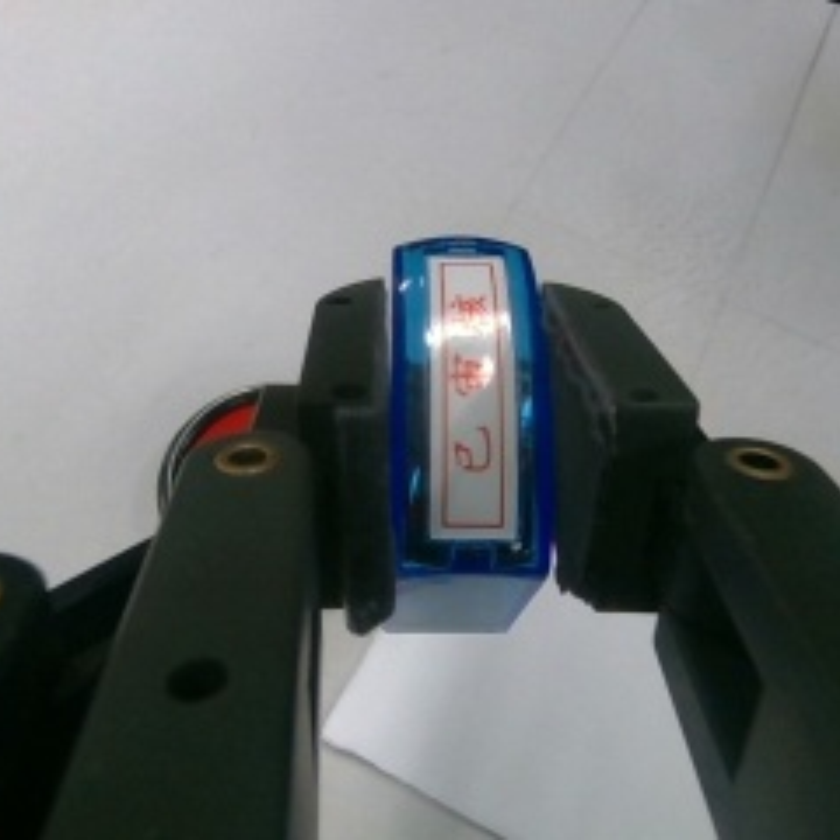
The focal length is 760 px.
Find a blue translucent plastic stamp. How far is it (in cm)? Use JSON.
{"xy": [467, 428], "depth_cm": 10.3}
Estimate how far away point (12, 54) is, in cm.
33.4
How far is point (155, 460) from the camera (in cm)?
24.1
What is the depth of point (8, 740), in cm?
5.7
